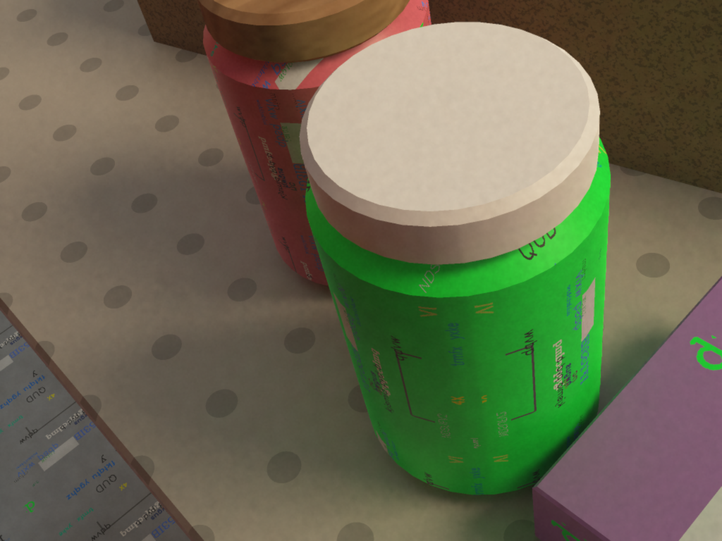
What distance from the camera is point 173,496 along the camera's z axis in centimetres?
27.1

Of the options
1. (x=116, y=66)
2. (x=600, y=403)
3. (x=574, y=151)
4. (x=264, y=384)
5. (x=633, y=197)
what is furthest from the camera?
(x=116, y=66)

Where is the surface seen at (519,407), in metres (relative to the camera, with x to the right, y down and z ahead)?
(0.037, 0.032, 0.218)

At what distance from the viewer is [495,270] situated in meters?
0.183

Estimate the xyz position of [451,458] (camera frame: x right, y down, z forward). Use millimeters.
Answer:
(23, 48, 236)

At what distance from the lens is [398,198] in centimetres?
17.6

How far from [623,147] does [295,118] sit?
0.127m

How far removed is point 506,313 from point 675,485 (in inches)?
2.63

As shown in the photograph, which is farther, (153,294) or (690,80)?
(153,294)

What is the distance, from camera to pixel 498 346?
19.7 cm

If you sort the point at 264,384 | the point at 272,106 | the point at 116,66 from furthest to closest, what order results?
the point at 116,66 > the point at 264,384 > the point at 272,106

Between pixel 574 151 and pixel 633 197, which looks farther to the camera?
pixel 633 197

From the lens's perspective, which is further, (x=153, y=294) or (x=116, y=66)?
(x=116, y=66)

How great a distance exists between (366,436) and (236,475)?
0.040 metres

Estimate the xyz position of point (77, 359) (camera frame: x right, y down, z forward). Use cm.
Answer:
(-9.4, 3.0, 31.0)

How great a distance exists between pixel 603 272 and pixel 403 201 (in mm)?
61

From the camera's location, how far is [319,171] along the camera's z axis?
0.185 m

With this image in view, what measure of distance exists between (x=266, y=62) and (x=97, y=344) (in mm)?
124

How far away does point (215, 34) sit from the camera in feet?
0.801

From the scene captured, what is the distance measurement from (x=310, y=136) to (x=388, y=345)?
4.9 centimetres

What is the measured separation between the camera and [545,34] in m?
0.299

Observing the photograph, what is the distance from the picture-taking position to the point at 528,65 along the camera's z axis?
0.635 feet

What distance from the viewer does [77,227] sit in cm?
35.2
